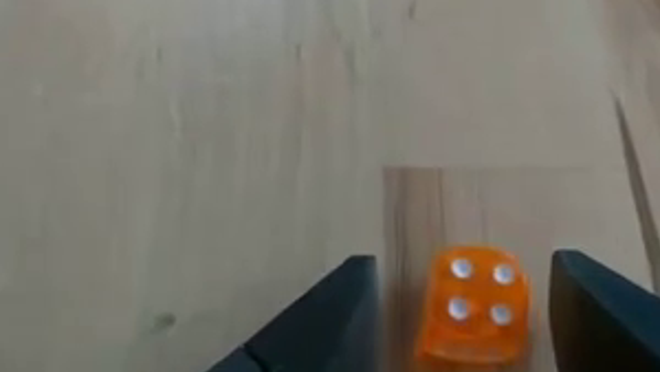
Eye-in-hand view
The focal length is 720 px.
- Please give distance of the tiny orange die at pixel (476, 309) from pixel (515, 276). Answer in a sentence.
- The distance from the tiny orange die at pixel (476, 309) to pixel (515, 276) is 8 millimeters.
- I want to know how far the tiny orange die at pixel (476, 309) is from the camera. Answer in a sentence.
- The camera is separated from the tiny orange die at pixel (476, 309) by 104 millimeters.
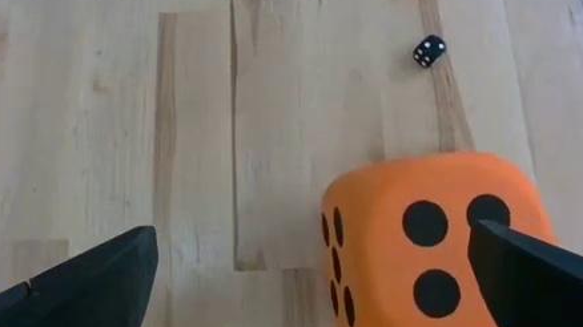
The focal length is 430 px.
- Please give distance of pixel (430, 113) from the small black die at pixel (429, 52). Answer in a sentence.
- The distance from pixel (430, 113) to the small black die at pixel (429, 52) is 36 millimeters.
- I want to know how far pixel (85, 5) is from the camera. Answer in a sentence.
- The camera is separated from pixel (85, 5) by 261 millimeters.
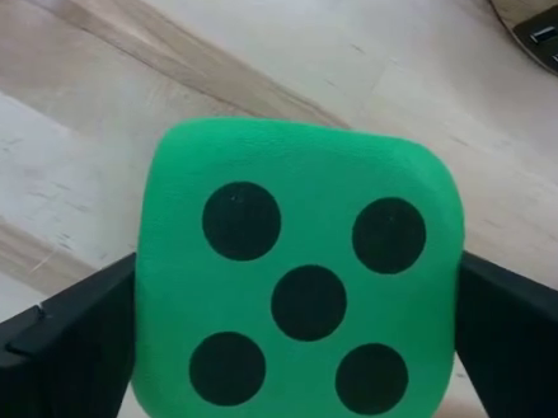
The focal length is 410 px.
- Please give distance of pixel (322, 209) from the green die at pixel (301, 295). Answer in a sentence.
- The distance from pixel (322, 209) to the green die at pixel (301, 295) is 20 millimeters.
- I want to know how far pixel (292, 257) is from the camera. Answer in a sentence.
- The camera is separated from pixel (292, 257) by 92 millimeters.
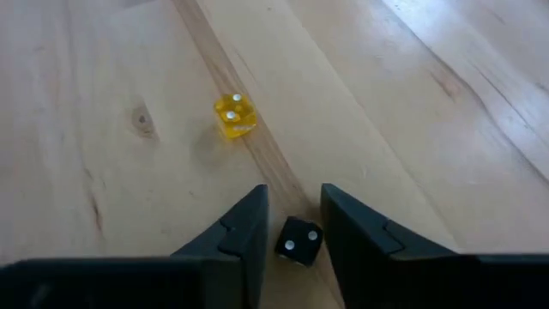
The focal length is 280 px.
- Please give distance of the tiny yellow die at pixel (233, 114) from the tiny black die at pixel (298, 240). Answer in a sentence.
- The distance from the tiny yellow die at pixel (233, 114) to the tiny black die at pixel (298, 240) is 55 millimeters.
- I want to know how far the tiny yellow die at pixel (233, 114) is from the camera. Answer in a sentence.
- The camera is separated from the tiny yellow die at pixel (233, 114) by 113 millimeters.
